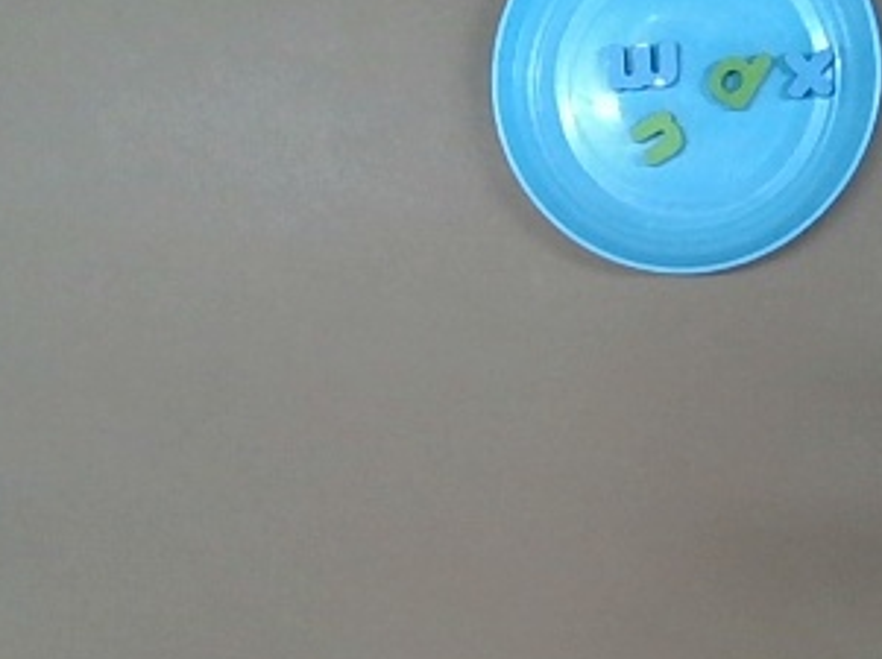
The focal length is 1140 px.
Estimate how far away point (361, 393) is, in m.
0.650
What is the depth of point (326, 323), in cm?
64.6
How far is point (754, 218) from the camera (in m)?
0.599
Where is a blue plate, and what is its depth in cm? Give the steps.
Pixel: (690, 39)
Edges: (493, 74), (880, 74)
Span in the image = 880 - 493 = 387 px
Physical span ~ 19.8 cm
Depth = focal length * physical span / span in the image = 1140 * 19.8 / 387 = 58.3 cm
